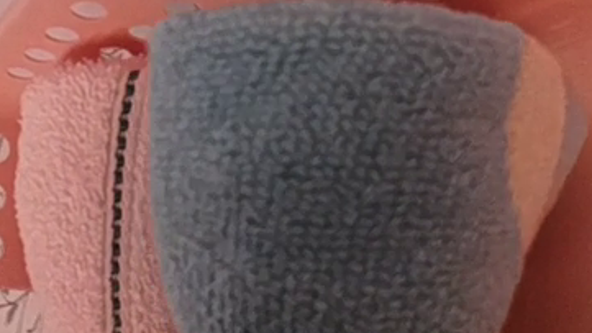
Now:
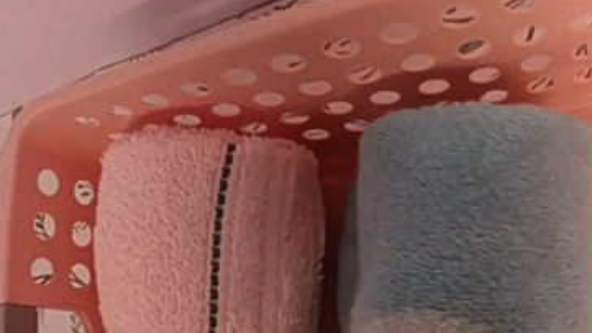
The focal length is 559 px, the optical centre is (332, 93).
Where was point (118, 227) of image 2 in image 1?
[23, 187]
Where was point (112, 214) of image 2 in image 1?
[25, 173]
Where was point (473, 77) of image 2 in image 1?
out of view
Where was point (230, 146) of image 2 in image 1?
[132, 74]
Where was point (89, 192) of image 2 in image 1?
hidden
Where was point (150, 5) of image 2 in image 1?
out of view
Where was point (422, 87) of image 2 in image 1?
out of view
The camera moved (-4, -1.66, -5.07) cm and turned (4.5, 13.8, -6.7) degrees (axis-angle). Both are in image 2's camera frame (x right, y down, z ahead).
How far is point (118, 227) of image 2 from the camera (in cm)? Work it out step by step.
Match in image 1: (23, 187)
Lens distortion: too large to triangulate
Estimated depth ≈ 14.5 cm
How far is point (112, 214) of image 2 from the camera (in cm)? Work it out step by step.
Match in image 1: (25, 173)
Lens distortion: too large to triangulate
Estimated depth ≈ 14.8 cm
